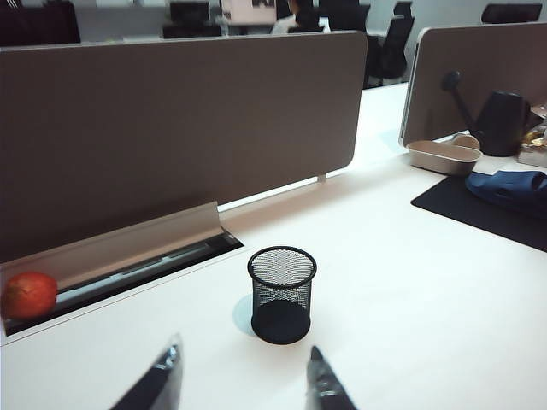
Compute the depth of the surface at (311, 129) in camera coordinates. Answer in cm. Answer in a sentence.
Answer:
The surface at (311, 129) has a depth from the camera of 86.7 cm.
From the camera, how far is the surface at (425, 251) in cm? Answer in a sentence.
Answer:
The distance from the camera to the surface at (425, 251) comes out to 70.8 cm.
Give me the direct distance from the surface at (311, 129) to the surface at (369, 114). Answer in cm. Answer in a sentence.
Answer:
The surface at (311, 129) and the surface at (369, 114) are 78.6 cm apart.
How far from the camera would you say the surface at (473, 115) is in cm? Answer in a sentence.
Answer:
From the lens, the surface at (473, 115) is about 122.2 cm away.
